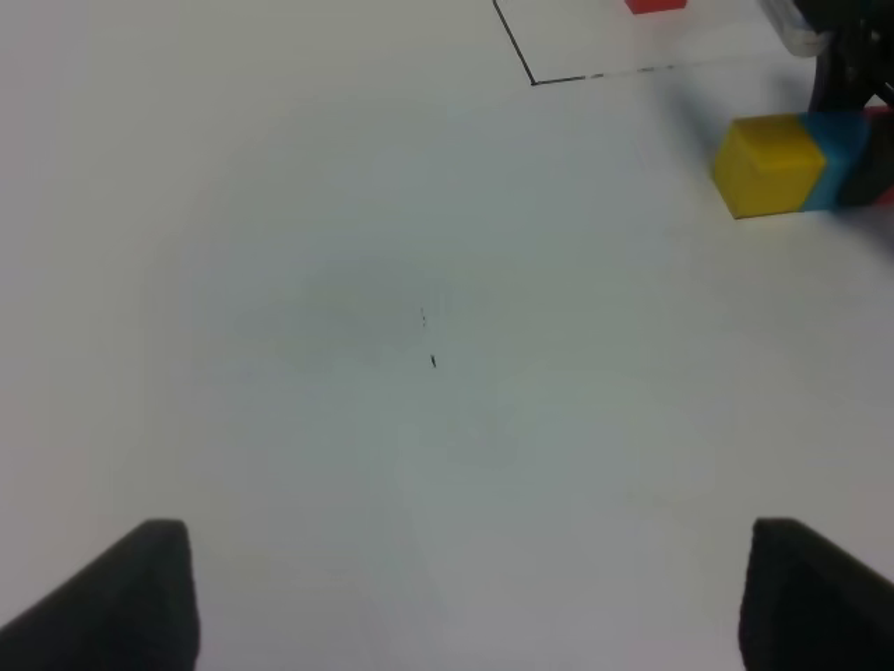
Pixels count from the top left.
the yellow block at 768,167 less than 20 centimetres from the end effector fingertips
Write 1 for yes and 0 for no.
0
The gripper needs to line up with the cyan-blue block at 840,133; what side-to-side move does that take in cm? Roughly is fine. Don't use digits.
Twenty-one centimetres right
What's the along-axis gap between the gripper tips and the cyan-blue block at 840,133 in cm? Roughly is fine. Don't use digits.
Thirty-six centimetres
